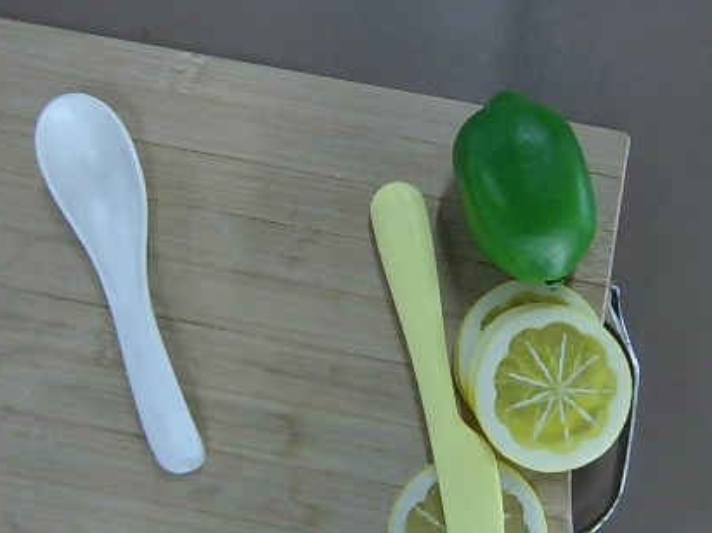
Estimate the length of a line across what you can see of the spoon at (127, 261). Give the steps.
Physical span ≈ 14.9 cm
Edges: (62, 95), (204, 454)
Apparent span = √((204 - 62)² + (454 - 95)²) = 386 px
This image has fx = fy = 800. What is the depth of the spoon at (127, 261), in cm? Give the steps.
Depth = focal length × physical span / apparent span = 800 × 14.9 / 386 = 30.9 cm
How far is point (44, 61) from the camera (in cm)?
33.6
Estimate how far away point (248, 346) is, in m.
0.314
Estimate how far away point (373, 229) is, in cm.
32.4
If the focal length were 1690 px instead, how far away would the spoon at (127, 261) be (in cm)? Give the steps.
Depth = focal length × physical span / apparent span = 1690 × 14.9 / 386 = 65.2 cm
